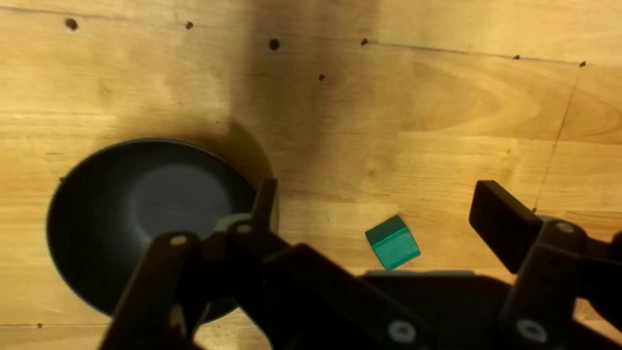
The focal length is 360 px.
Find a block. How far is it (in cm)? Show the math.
Position in the image: (393, 243)
Edge pixels: (381, 222), (404, 263)
Span in pixels = √((404 − 381)² + (263 − 222)²) = 47 px
Actual span ≈ 4.9 cm
Distance from the camera = focal length × actual span ÷ span in pixels = 360 × 4.9 ÷ 47 = 37.5 cm
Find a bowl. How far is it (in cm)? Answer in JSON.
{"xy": [165, 204], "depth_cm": 33.1}
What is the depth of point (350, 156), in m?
0.335
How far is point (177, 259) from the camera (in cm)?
9.6
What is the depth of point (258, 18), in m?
0.291
